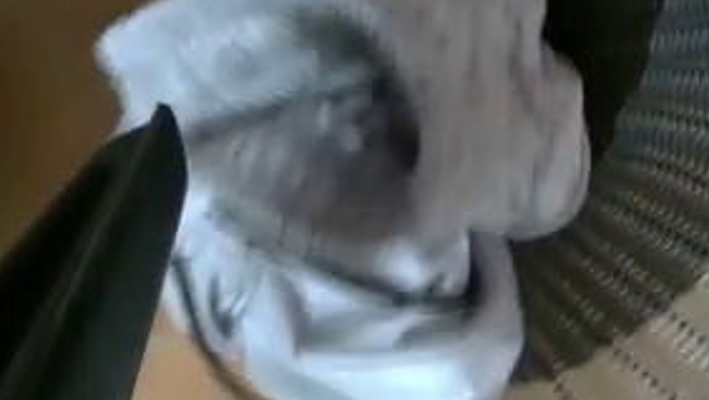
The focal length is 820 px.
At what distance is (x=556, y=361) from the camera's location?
459mm

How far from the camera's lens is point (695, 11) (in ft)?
1.627

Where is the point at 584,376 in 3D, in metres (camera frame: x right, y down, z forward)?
(0.127, 0.097, 0.439)

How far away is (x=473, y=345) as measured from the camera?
0.248 metres

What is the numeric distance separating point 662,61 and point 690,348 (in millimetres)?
210

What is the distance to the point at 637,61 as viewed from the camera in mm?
549

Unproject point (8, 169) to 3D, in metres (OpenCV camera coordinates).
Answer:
(-0.256, -0.022, 0.635)

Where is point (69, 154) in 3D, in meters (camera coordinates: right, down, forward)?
(-0.214, -0.034, 0.640)

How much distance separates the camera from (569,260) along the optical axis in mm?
522

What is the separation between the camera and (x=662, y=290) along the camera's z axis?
0.449 metres

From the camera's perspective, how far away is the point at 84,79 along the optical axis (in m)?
0.634

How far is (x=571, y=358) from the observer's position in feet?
1.489

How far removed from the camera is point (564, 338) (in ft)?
1.543
